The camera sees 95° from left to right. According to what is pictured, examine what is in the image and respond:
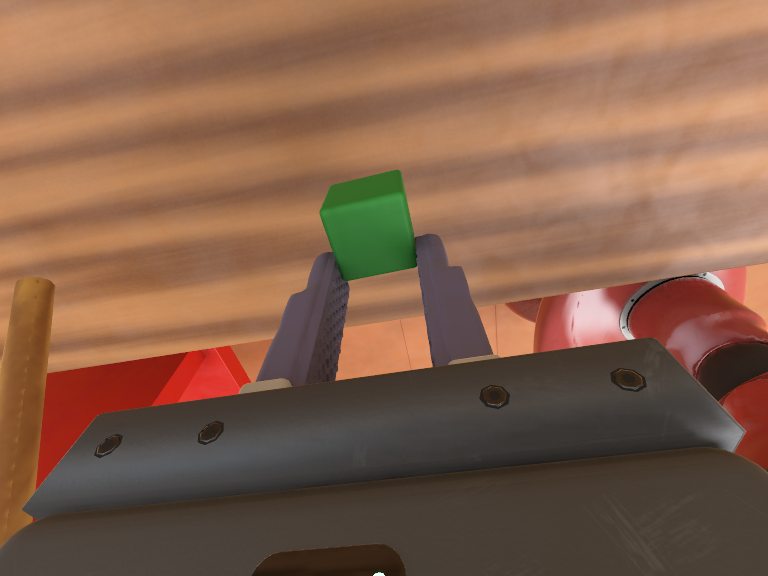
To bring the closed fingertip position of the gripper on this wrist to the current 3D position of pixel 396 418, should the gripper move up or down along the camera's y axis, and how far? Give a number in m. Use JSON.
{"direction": "down", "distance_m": 0.032}

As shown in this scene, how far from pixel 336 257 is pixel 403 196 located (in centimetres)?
3.5

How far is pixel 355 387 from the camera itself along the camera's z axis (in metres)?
0.066

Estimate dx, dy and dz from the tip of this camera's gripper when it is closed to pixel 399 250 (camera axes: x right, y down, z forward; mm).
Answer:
(7, -4, -16)

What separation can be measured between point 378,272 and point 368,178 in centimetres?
4.0

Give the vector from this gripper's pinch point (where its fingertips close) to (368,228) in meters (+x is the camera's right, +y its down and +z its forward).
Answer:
(-0.004, -0.012, -0.021)

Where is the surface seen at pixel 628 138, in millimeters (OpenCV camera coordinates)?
(142, -87, 204)

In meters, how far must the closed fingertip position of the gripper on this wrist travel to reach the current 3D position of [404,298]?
0.117

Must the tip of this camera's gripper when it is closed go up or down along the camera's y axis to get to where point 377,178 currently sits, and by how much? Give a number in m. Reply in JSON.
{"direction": "up", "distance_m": 0.034}

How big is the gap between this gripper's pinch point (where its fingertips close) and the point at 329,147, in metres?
0.097

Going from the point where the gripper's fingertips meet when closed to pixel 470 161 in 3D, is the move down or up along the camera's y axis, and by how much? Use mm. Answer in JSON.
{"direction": "up", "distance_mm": 66}

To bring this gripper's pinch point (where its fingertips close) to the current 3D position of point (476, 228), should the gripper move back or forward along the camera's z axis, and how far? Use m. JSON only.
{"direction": "forward", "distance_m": 0.083}

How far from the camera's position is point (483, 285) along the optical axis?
0.260 meters

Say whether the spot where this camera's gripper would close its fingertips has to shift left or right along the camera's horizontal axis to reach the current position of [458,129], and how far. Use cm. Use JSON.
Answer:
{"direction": "right", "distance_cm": 4.4}

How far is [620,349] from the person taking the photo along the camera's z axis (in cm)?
6.1

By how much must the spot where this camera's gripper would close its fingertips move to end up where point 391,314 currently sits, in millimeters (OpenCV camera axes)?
(7, 31, 123)

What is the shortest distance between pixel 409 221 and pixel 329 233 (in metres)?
0.030

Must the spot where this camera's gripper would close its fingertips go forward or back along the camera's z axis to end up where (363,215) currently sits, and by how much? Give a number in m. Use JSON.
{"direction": "back", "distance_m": 0.024}

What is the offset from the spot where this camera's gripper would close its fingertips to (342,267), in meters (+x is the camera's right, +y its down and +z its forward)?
(-0.015, 0.002, -0.012)

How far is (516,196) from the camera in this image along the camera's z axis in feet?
0.733
